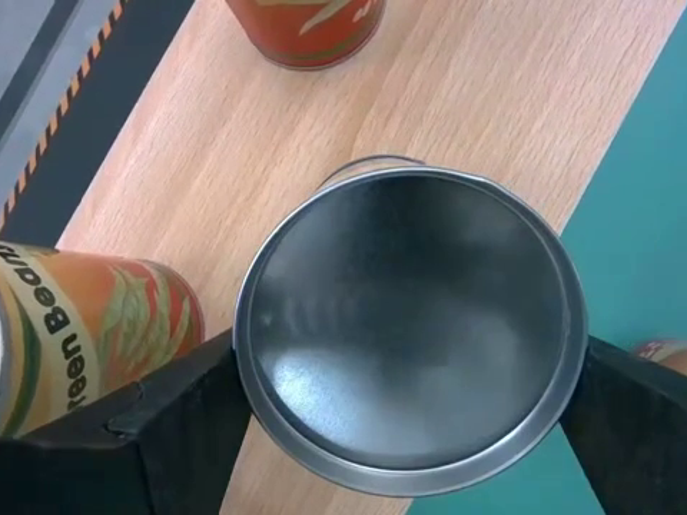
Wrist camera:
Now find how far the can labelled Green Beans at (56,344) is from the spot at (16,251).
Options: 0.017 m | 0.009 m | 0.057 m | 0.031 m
0.031 m
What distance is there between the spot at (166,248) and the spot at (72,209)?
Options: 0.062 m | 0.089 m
0.062 m
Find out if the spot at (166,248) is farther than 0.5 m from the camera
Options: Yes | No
No
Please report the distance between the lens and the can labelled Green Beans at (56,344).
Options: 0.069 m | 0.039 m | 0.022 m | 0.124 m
0.124 m
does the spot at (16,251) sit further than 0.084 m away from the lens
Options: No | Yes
Yes
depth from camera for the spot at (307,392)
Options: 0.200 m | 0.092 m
0.092 m
